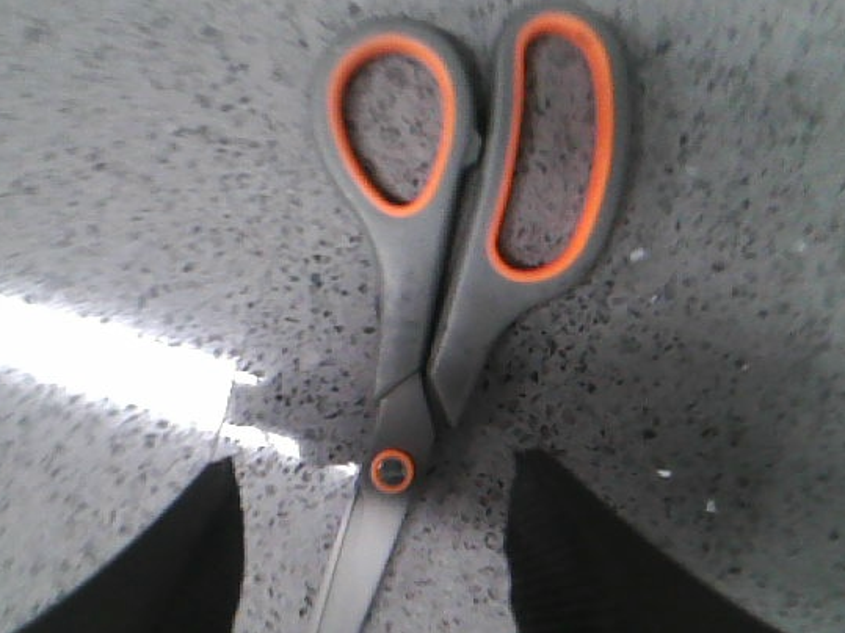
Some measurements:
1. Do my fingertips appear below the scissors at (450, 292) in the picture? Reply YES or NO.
YES.
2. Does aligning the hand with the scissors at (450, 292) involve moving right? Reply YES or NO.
YES
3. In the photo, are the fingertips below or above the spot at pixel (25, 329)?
Below.
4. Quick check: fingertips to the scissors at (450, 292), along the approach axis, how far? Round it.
8 cm.
